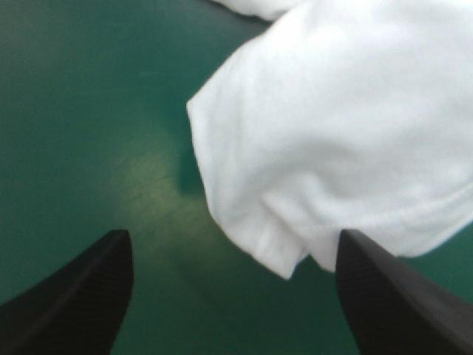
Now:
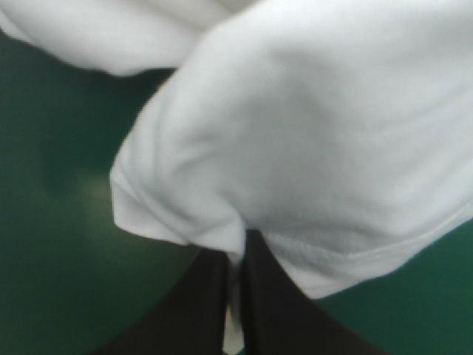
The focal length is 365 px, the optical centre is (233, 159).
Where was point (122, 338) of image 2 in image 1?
on the gripper
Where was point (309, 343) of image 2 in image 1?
on the gripper
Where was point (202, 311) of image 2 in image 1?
on the gripper
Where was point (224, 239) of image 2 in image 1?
moved
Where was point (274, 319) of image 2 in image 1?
on the gripper
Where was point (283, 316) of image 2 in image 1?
on the gripper
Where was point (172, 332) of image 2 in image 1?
on the gripper
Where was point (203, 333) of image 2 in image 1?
on the gripper
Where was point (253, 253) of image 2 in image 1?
on the gripper
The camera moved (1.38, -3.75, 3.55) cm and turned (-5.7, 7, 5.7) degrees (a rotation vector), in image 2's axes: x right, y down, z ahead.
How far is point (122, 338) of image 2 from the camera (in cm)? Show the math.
Match in image 1: it moves with the camera, so can't triangulate
Depth by eye ≈ 6.3 cm
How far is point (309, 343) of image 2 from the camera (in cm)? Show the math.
Match in image 1: it moves with the camera, so can't triangulate
Depth by eye ≈ 6.1 cm
